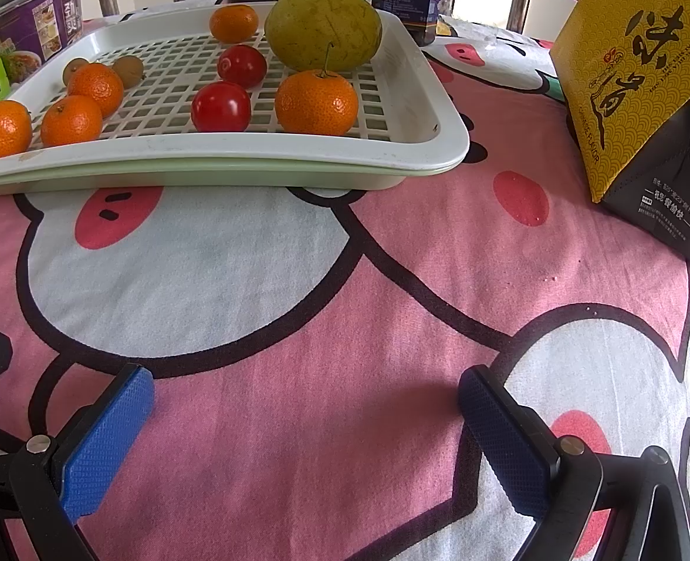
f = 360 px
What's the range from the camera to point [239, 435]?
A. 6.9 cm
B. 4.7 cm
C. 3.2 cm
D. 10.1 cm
D.
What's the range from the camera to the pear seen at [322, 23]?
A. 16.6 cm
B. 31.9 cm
A.
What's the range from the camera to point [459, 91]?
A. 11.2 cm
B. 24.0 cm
B.
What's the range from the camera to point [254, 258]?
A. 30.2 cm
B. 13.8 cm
B.
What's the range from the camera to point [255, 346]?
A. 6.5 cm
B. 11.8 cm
B.
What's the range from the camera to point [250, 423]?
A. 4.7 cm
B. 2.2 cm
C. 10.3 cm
C.
